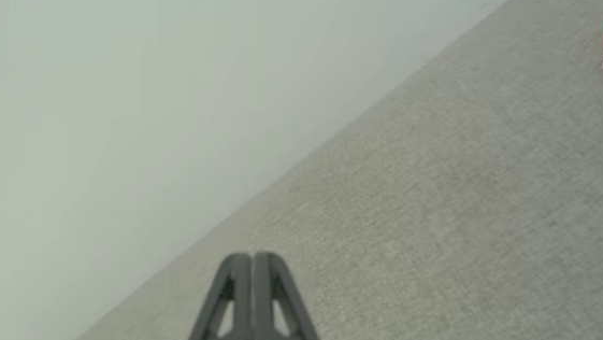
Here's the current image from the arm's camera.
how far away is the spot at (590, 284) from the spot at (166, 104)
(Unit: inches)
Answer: 21.4 in
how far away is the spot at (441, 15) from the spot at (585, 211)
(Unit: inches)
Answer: 17.7 in
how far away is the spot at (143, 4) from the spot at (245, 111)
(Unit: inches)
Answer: 6.6 in
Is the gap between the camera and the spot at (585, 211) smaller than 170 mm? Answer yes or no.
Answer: no
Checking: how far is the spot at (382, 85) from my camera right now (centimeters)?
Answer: 66.8 cm
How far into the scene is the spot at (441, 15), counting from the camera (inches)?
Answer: 25.2 in
